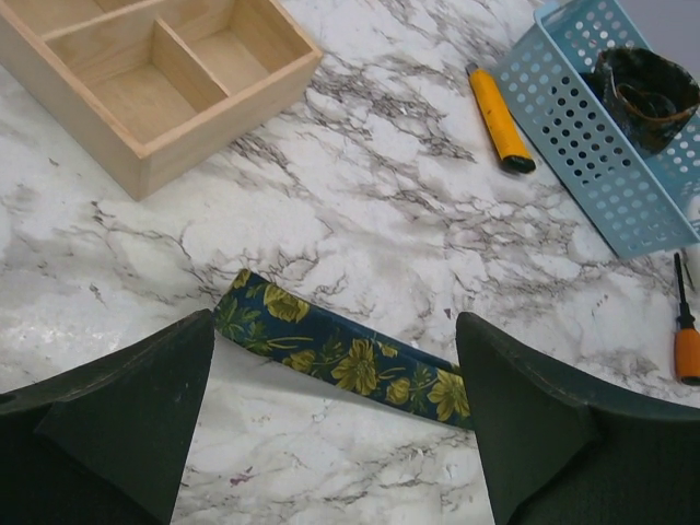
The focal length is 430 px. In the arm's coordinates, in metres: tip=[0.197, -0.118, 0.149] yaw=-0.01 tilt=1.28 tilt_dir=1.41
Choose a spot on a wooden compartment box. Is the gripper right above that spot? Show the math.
Wooden compartment box: at (154, 82)
Where the gripper would land: (238, 371)
Error right in the image ~ -0.080 m
Error up in the image ~ 0.191 m
Image right, in the arm's axes = (cos(yaw), sin(yaw)) = (cos(-0.01), sin(-0.01)) = (1.000, -0.010)
Image up, in the arm's axes = (-sin(yaw), cos(yaw)) = (0.010, 1.000)
Move = error right * image right + error up * image up = -0.080 * (1.000, -0.010) + 0.191 * (0.010, 1.000) = (-0.078, 0.192) m
New position = tip + move = (0.197, -0.118) + (-0.078, 0.192) = (0.119, 0.074) m
Distance to move = sqrt((-0.078)**2 + 0.192**2) = 0.207 m
Lined up (within 0.02 m)? 0.207 >= 0.02, so no
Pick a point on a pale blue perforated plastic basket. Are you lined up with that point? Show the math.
Pale blue perforated plastic basket: at (636, 199)
Where the gripper would land: (238, 371)
Error right in the image ~ 0.378 m
Error up in the image ~ 0.193 m
Image right, in the arm's axes = (cos(yaw), sin(yaw)) = (cos(-0.01), sin(-0.01)) = (1.000, -0.010)
Image up, in the arm's axes = (-sin(yaw), cos(yaw)) = (0.010, 1.000)
Move = error right * image right + error up * image up = 0.378 * (1.000, -0.010) + 0.193 * (0.010, 1.000) = (0.380, 0.189) m
New position = tip + move = (0.197, -0.118) + (0.380, 0.189) = (0.577, 0.071) m
Distance to move = sqrt(0.380**2 + 0.189**2) = 0.424 m
Lined up (within 0.02 m)? 0.424 >= 0.02, so no
